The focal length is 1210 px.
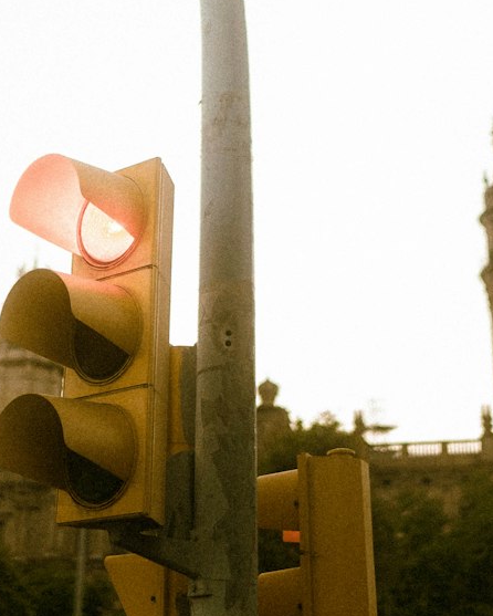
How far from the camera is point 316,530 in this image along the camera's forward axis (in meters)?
4.25

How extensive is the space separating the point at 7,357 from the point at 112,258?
73938 millimetres

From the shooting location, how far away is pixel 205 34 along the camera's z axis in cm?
436

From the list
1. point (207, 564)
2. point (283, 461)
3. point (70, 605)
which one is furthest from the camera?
point (70, 605)

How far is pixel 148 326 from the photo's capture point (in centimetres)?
386

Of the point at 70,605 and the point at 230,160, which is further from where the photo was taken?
the point at 70,605

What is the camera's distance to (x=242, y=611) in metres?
3.66

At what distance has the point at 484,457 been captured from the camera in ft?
219

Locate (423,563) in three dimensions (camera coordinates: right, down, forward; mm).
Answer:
(6440, 9252, 44453)

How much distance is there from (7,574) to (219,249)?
46.7 metres

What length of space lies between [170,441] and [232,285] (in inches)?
21.5

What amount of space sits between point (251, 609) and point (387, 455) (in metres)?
64.9

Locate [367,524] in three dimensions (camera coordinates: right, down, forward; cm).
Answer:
(42, 75, 426)

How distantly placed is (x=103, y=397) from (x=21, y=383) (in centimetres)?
7317

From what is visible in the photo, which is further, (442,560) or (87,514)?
(442,560)

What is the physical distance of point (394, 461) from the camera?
6724 cm

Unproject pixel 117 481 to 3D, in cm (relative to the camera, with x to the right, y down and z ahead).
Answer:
(-39, 53, 373)

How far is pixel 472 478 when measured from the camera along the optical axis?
169 feet

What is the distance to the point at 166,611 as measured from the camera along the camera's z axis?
408 cm

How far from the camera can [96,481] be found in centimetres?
378

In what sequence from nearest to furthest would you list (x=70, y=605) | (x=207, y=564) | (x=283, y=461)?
(x=207, y=564) → (x=283, y=461) → (x=70, y=605)

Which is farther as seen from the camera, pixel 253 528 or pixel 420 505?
pixel 420 505

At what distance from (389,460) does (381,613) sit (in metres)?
25.3
